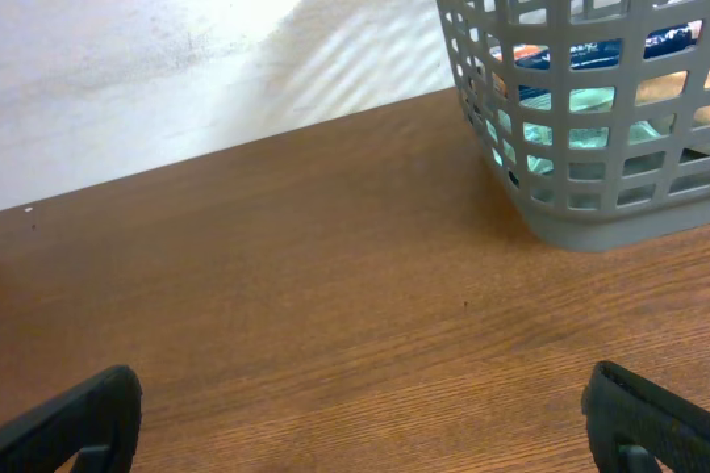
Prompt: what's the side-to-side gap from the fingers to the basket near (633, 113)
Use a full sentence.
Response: Centering the tool tip on the basket near (633, 113) calls for a sideways translation of 13.0 centimeters right.

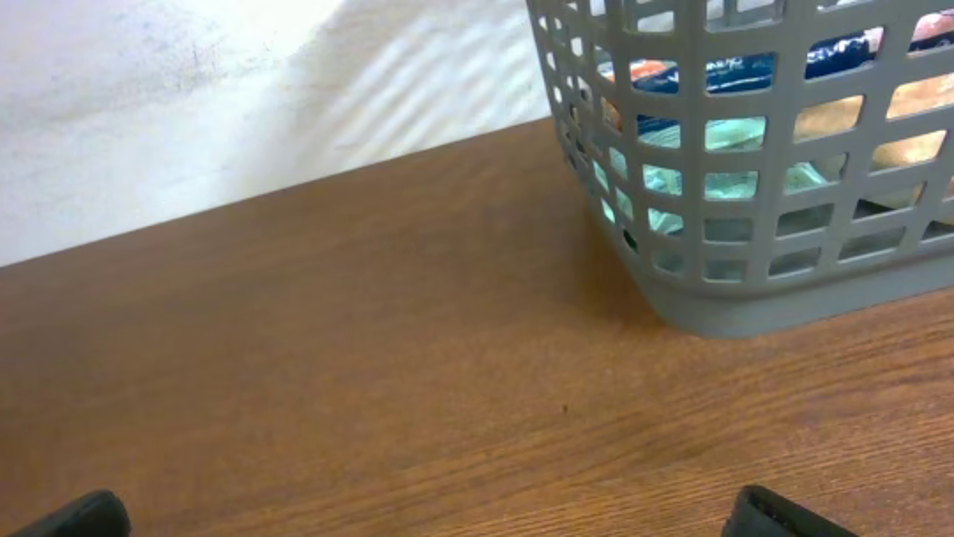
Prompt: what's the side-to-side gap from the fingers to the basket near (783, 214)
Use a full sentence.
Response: Centering the tool tip on the basket near (783, 214) calls for a sideways translation of 14.7 centimeters right.

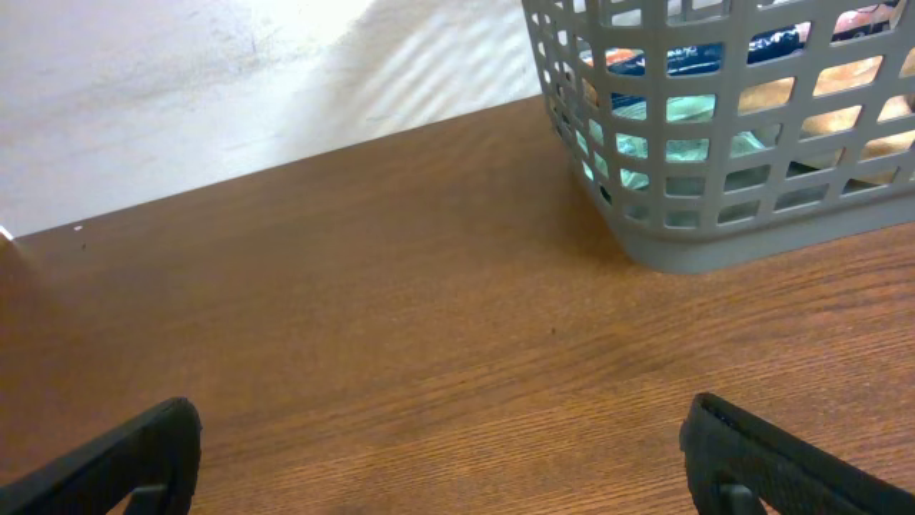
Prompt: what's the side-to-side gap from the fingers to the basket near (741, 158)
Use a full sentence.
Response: Centering the tool tip on the basket near (741, 158) calls for a sideways translation of 14.2 centimeters right.

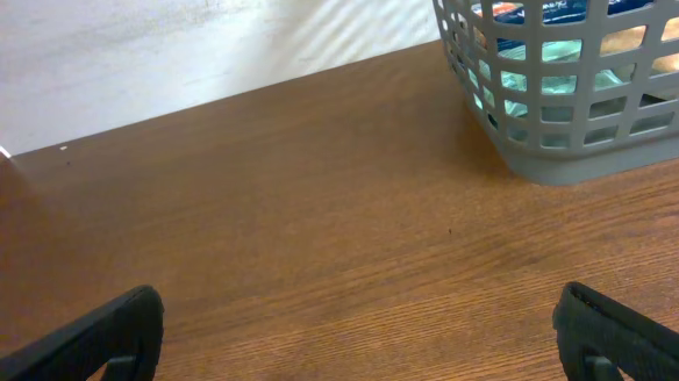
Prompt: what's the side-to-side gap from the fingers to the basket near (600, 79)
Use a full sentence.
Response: Centering the tool tip on the basket near (600, 79) calls for a sideways translation of 14.3 centimeters right.

